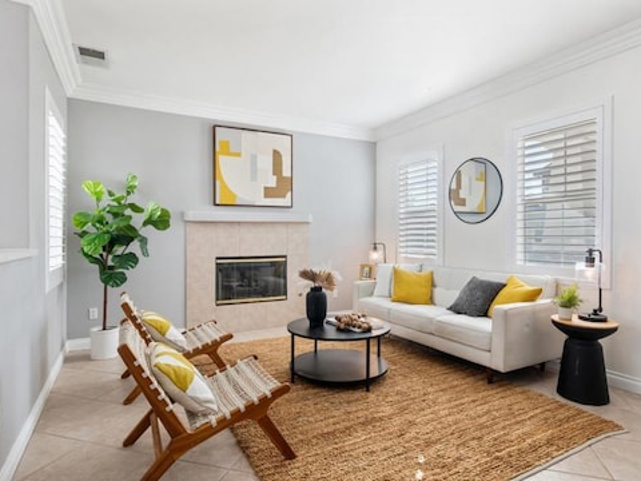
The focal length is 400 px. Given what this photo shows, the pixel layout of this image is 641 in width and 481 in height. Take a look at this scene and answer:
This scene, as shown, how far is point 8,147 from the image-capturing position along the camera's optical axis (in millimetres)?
2479

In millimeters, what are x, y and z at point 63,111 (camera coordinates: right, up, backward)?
(-2565, 1287, -4004)

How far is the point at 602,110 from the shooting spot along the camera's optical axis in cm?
330

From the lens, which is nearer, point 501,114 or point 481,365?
point 481,365

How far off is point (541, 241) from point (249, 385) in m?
3.09

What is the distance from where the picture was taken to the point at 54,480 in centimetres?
204

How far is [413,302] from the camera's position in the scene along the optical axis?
4.46 meters

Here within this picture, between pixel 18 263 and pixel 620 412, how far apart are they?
3.97m

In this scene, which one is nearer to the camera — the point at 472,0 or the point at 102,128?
the point at 472,0

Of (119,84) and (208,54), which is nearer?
(208,54)

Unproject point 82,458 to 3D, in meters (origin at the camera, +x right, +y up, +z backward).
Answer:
(-1.33, -1.22, -2.24)

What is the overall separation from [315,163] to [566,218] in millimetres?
3286

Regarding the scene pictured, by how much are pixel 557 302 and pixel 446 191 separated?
209cm

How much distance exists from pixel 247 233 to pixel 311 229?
3.19ft

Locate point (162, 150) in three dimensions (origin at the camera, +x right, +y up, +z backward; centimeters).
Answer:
(-188, 107, -475)

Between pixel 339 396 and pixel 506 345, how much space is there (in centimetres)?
138

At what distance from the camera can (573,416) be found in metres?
2.66

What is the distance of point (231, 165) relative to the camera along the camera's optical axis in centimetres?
509

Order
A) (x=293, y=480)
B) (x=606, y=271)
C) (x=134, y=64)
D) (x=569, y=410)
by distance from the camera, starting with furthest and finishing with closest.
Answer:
(x=134, y=64) > (x=606, y=271) > (x=569, y=410) > (x=293, y=480)

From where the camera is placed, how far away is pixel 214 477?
204 centimetres

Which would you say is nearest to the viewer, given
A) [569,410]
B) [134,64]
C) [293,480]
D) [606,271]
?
[293,480]

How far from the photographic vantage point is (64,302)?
4199mm

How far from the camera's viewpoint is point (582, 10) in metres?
2.87
